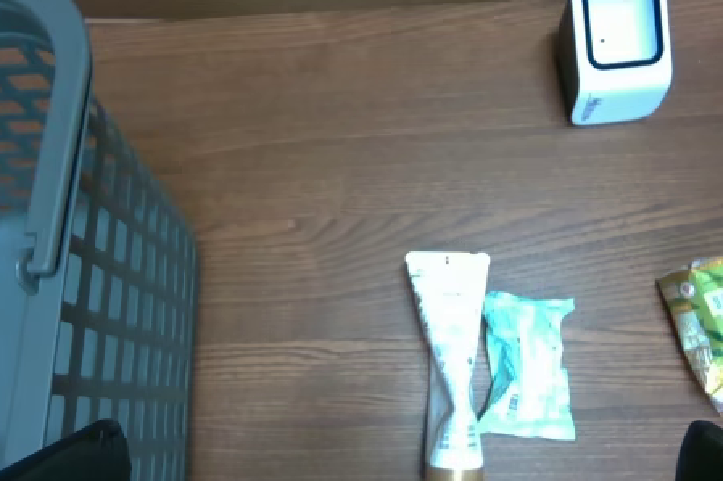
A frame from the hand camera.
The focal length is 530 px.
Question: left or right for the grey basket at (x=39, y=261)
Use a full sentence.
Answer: To grasp the grey basket at (x=39, y=261), the jaws have to slide left.

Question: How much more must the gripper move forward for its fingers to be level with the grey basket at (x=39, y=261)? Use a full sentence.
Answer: Ignoring sideways offset, the grey basket at (x=39, y=261) is ahead of the fingertips along the approach axis by 134 mm.

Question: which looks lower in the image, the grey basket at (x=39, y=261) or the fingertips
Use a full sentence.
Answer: The fingertips are lower in the image.

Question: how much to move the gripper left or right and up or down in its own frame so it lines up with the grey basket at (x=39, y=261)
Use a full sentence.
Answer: In the end effector's frame, pointing the fingers straight at the grey basket at (x=39, y=261) calls for a shift of 155 mm to the left and 26 mm down.

